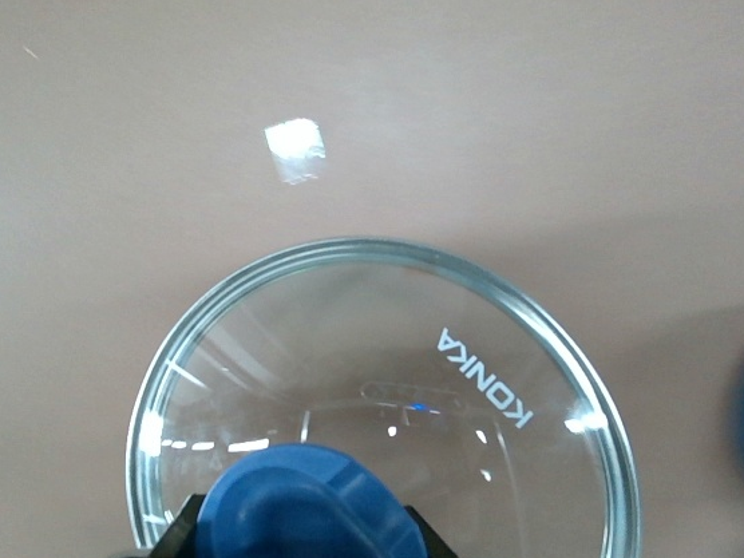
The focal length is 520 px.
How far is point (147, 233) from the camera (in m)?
0.305
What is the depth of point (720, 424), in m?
0.302
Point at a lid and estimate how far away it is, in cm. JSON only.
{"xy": [388, 352], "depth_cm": 30.4}
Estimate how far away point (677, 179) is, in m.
0.274
